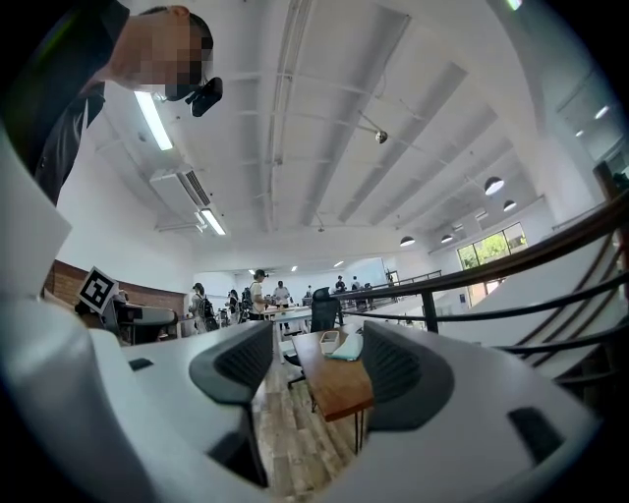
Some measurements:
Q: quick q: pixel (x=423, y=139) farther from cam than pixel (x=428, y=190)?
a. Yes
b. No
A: b.
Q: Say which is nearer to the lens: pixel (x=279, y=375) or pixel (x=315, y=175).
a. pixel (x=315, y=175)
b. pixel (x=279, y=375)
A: b.
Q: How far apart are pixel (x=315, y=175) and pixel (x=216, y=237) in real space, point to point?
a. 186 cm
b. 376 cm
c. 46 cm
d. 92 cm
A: b.
